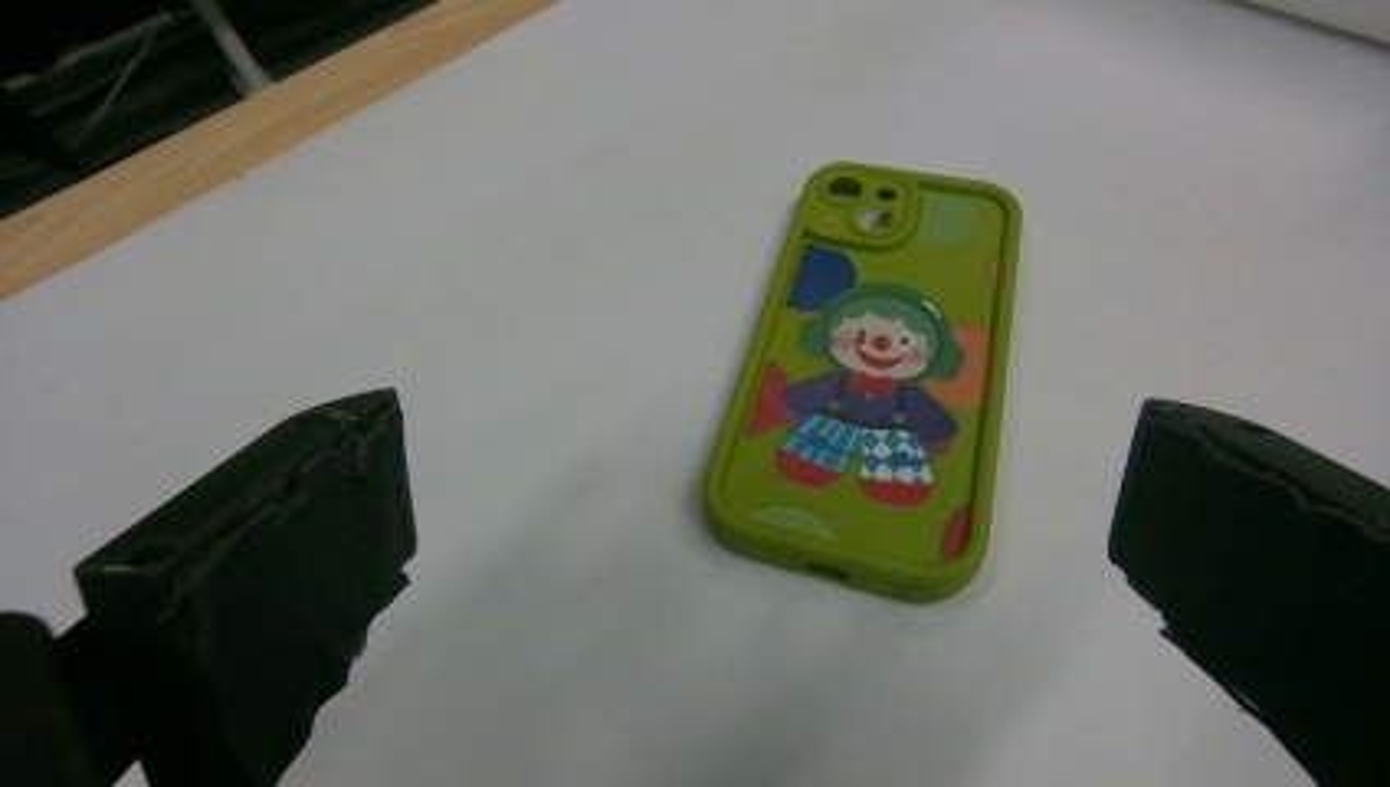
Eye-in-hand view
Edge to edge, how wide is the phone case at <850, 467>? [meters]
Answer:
0.074 meters.
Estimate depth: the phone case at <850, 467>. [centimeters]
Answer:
19.5 centimeters.
